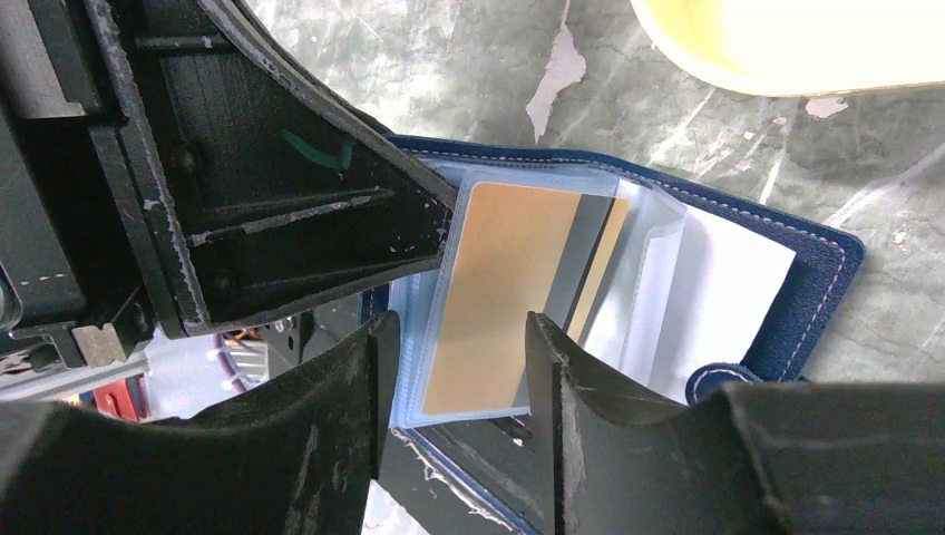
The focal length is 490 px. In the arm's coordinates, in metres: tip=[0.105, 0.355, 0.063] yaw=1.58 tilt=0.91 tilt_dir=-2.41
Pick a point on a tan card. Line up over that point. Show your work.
Tan card: pixel (502, 258)
Spot straight below the gripper: (462, 325)
Error right in the picture ≈ 0.008 m
Error up in the picture ≈ 0.022 m
Picture right, in the arm's axes = (cos(yaw), sin(yaw)) = (cos(1.58), sin(1.58)) = (-0.009, 1.000)
Picture up, in the arm's axes = (-sin(yaw), cos(yaw)) = (-1.000, -0.009)
Move = error right × picture right + error up × picture up = 0.008 × (-0.009, 1.000) + 0.022 × (-1.000, -0.009) = (-0.022, 0.008) m
Target = tip + move = (0.105, 0.355) + (-0.022, 0.008) = (0.083, 0.363) m
Length of the move = √((-0.022)² + 0.008²) = 0.023 m
Lined up to begin with (within 0.02 m)? 0.023 ≥ 0.02, so no
